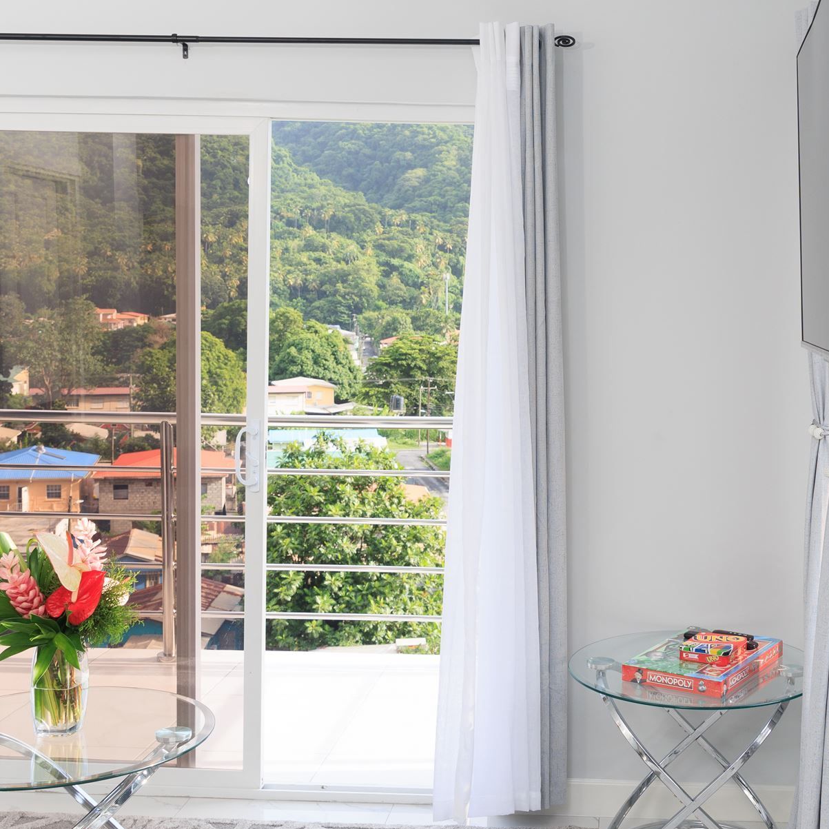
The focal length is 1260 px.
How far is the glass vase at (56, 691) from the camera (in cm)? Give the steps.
Opposite edges: (60, 655), (60, 736)
Physical size ≈ 17.3 cm
Size in pixels = 736 − 655 = 81 px
Depth = focal length × physical size ÷ size in pixels = 1260 × 17.3 ÷ 81 = 269.1 cm
